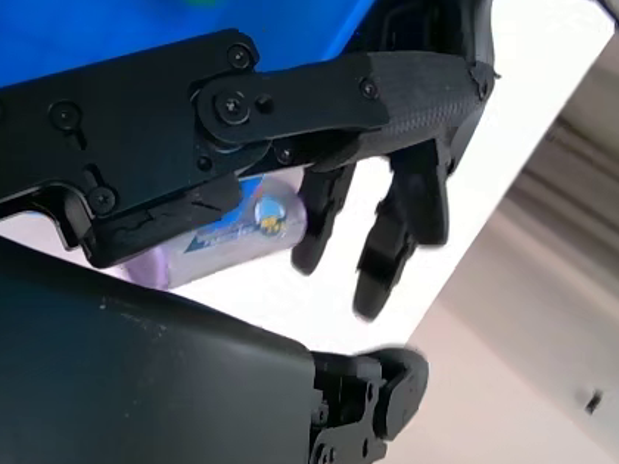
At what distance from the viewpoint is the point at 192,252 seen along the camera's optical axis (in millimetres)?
274

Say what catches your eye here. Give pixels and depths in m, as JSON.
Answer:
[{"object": "tube", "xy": [235, 230], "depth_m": 0.285}]

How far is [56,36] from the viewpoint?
0.728ft

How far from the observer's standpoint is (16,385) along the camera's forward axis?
5.6cm

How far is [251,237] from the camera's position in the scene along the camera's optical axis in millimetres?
293

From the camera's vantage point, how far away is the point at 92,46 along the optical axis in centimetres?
23.5

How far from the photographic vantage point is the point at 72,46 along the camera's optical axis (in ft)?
0.75

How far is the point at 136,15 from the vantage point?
0.24 m

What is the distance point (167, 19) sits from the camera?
0.25 m

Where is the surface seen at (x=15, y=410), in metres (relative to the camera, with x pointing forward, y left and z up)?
(0.056, 0.029, -0.018)

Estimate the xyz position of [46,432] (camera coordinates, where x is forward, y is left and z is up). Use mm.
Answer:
(59, 27, -21)
